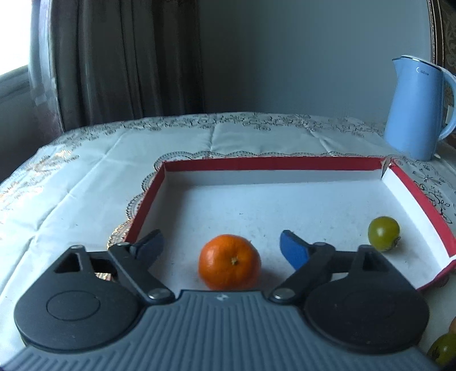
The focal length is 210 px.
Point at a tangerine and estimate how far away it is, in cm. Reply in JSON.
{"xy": [229, 262], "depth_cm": 13.0}
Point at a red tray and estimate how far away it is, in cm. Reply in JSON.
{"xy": [274, 165], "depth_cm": 25.0}
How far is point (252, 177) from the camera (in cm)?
25.4
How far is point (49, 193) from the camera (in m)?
0.253
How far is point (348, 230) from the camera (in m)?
0.186
